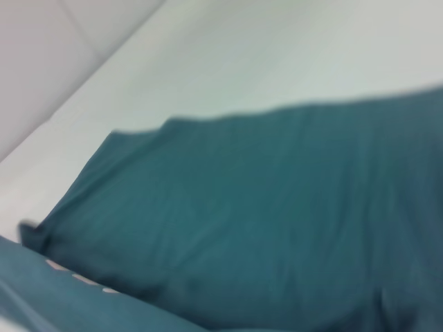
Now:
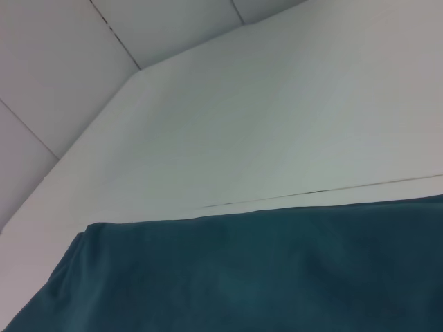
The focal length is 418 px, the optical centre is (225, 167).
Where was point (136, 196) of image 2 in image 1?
[175, 84]
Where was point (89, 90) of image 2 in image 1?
out of view
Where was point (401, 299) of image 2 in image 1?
[377, 137]
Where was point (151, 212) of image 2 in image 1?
[188, 95]
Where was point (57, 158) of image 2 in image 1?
[102, 61]
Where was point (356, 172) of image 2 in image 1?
[365, 58]
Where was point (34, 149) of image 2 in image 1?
[84, 47]
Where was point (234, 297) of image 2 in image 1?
[250, 145]
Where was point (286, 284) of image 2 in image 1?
[292, 135]
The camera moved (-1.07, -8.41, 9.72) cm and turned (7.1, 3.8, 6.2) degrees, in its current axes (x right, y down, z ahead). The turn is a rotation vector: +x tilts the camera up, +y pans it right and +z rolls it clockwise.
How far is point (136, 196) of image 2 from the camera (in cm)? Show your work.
Same point in image 1: (175, 84)
Lens distortion: small
With the camera's turn undone = (175, 84) rotated by (-7.1, -3.8, -6.2) degrees = (142, 143)
Disparity in y = 143 - 196 = -53 px
Pixels from centre = 143 - 167 = -24 px
Depth = (focal length * move down - pixels from centre * move ahead) / disparity = (418 * (-8.41) - (-24) * 9.72) / (-53) = (-3515.38 - (-233.28)) / (-53) = -3282.1 / (-53) = 61.9 cm
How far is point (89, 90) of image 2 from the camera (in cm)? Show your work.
Same point in image 1: out of view, so can't triangulate
Estimated depth ~ 108.8 cm
